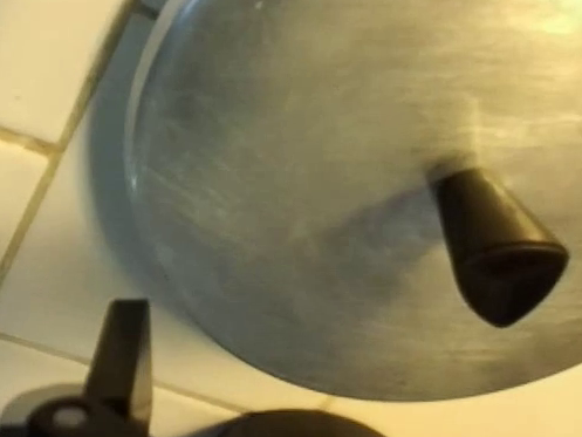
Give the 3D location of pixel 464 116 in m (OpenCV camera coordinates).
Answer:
(0.036, -0.022, 0.186)

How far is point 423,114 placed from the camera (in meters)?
0.185

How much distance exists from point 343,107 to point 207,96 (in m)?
0.029

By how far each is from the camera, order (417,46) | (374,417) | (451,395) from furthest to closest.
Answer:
(374,417) > (451,395) > (417,46)

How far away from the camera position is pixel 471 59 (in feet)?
0.584

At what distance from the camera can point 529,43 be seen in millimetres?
177

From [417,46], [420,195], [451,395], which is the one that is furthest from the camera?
[451,395]

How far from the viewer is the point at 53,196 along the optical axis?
0.701ft

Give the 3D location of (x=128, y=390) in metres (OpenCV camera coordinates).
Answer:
(-0.024, 0.025, 0.124)

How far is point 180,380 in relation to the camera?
0.262m

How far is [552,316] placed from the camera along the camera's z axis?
0.228 m

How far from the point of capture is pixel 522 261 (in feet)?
0.560

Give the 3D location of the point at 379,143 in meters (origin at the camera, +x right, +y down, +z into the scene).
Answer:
(0.019, -0.016, 0.187)

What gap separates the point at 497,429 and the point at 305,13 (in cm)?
18.2

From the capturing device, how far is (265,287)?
0.210 m

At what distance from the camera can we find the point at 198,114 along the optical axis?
0.180 metres

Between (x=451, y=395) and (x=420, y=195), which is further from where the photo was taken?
(x=451, y=395)

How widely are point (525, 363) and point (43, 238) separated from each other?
13.4 cm

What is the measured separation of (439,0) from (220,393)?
14.7 centimetres

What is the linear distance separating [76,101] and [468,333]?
0.380 feet

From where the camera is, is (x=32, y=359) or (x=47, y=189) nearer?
(x=47, y=189)
